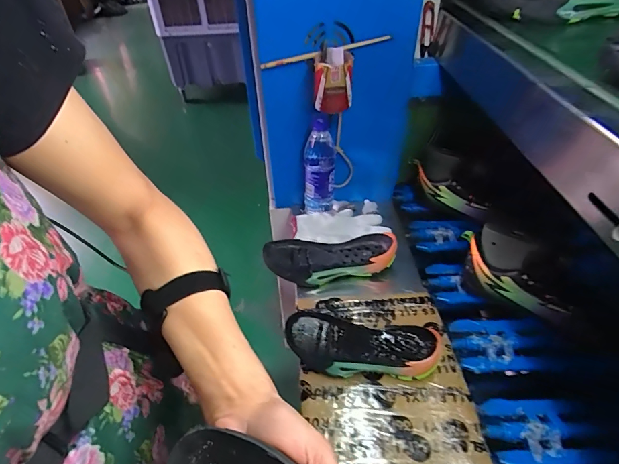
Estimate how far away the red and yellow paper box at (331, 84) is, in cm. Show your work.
Endpoints: (334, 47), (331, 114)
Real span ≈ 11.8 cm
Apparent span = √((334 − 331)² + (114 − 47)²) = 67 px
Focal length ≈ 380 px
Depth = focal length × real span ÷ apparent span = 380 × 11.8 ÷ 67 = 66.9 cm
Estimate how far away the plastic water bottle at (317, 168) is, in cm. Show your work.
Endpoints: (319, 112), (319, 211)
Real span ≈ 20.7 cm
Apparent span = 211 − 112 = 99 px
Depth = focal length × real span ÷ apparent span = 380 × 20.7 ÷ 99 = 79.5 cm
